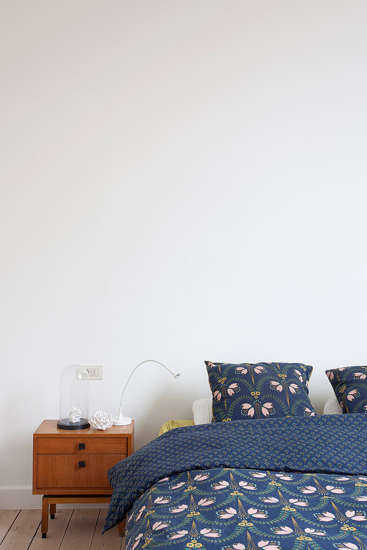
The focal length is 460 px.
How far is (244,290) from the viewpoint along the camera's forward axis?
2703 millimetres

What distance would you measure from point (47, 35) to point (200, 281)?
1678 mm

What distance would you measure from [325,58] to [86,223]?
1.74 metres

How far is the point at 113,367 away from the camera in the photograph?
2.63m

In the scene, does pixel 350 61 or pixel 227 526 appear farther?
pixel 350 61

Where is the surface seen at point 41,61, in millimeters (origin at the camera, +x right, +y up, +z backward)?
(-821, 1234, -2703)

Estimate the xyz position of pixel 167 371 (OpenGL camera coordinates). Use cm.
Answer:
(-9, -56, -266)

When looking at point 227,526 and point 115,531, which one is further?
point 115,531

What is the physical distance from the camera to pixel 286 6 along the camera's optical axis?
2805mm

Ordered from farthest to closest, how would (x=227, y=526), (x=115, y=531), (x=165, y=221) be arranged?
(x=165, y=221) > (x=115, y=531) > (x=227, y=526)

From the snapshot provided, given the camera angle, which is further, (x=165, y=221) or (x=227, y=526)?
(x=165, y=221)

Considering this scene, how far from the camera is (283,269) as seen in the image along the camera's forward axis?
2.73 m

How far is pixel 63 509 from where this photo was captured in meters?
2.54

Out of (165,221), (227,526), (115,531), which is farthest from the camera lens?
(165,221)

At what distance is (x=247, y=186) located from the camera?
275 cm

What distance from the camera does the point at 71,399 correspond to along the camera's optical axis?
2.50 meters

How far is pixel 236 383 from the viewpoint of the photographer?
2303 millimetres

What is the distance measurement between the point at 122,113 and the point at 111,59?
0.32 meters

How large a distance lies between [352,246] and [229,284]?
77 centimetres

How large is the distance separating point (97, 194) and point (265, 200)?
98 cm

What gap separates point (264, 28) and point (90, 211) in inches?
59.1

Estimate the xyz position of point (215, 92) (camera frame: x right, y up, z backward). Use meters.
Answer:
(0.19, 1.08, -2.76)

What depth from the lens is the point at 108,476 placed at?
1990 millimetres
